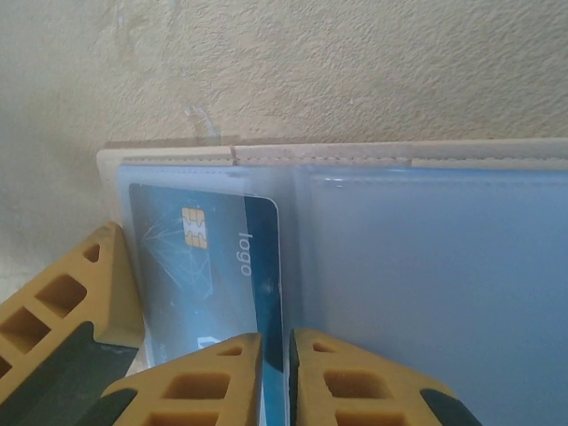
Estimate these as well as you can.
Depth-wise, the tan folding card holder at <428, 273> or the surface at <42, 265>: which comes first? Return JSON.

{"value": "tan folding card holder at <428, 273>"}

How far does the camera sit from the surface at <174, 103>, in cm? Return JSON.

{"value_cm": 10.3}

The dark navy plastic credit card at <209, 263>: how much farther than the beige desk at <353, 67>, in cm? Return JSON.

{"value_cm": 3.1}

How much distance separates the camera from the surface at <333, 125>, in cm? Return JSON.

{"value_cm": 8.1}

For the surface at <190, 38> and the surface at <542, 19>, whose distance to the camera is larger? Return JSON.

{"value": "surface at <190, 38>"}

